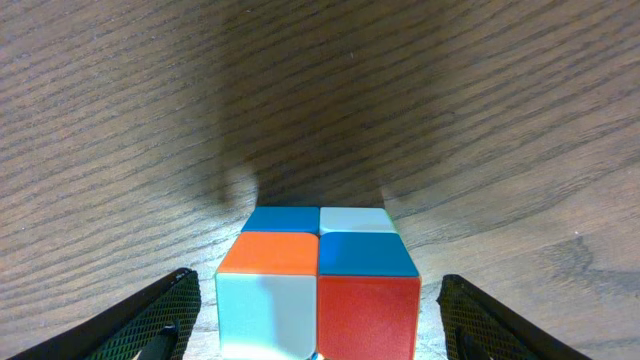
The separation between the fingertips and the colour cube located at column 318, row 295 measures 2 centimeters.
